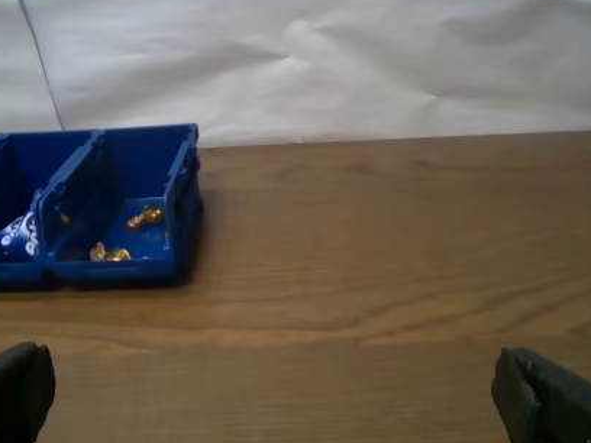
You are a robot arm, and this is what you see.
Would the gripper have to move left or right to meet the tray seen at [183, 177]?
left
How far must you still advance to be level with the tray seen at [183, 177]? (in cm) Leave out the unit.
28.2
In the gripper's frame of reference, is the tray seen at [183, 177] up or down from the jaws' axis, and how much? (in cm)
down 9.4
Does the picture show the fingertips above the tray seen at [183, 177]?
no
